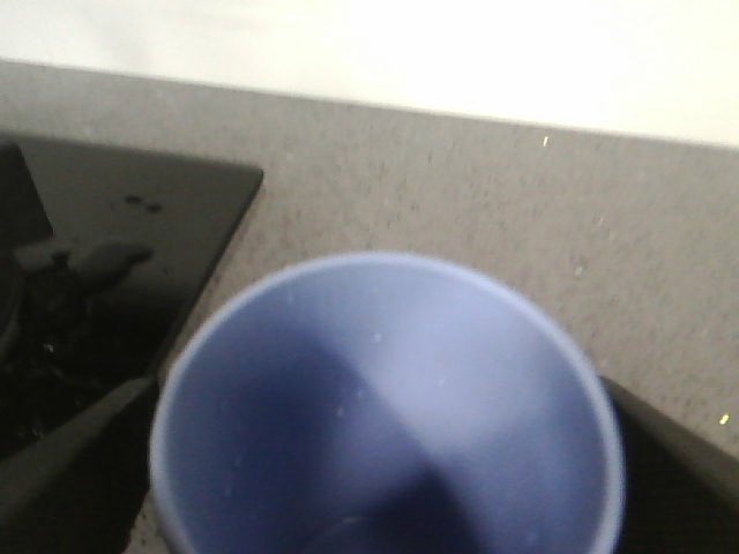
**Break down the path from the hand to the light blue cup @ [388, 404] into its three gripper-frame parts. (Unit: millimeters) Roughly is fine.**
2 millimeters to the right, 1 millimeter up and 3 millimeters forward

